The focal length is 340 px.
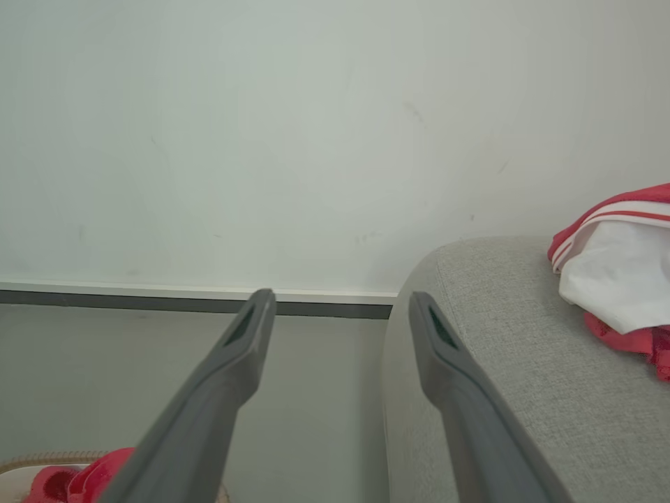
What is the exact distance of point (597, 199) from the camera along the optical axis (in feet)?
1.93

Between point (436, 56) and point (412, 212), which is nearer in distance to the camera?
point (436, 56)

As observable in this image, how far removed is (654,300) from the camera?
0.664ft

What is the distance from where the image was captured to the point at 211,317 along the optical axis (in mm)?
767

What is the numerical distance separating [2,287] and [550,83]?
114.8cm

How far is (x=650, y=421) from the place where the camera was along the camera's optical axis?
0.575 ft

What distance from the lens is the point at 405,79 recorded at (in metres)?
0.52

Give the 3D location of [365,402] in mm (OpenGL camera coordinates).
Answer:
(53, -266, -582)

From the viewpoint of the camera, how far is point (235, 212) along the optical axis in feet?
2.12

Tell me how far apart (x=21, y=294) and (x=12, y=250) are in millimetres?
119

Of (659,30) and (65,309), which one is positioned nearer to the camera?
(659,30)

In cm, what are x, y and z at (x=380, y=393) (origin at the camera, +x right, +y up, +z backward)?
(8.0, -25.6, -59.5)

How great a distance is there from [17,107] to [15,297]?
0.46m

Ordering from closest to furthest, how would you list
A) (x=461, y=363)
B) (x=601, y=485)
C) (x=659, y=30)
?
(x=461, y=363)
(x=601, y=485)
(x=659, y=30)

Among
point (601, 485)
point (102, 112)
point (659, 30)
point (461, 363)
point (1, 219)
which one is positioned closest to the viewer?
point (461, 363)

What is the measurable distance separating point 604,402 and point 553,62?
496mm

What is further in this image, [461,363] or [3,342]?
[3,342]

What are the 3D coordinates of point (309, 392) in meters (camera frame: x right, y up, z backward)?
(-0.047, -0.255, -0.599)

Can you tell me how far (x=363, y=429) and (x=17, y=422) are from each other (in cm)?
58.1

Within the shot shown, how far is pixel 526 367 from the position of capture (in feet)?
0.75

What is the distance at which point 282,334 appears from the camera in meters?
0.72

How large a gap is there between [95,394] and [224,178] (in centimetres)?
45.0

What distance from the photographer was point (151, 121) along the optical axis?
0.57m
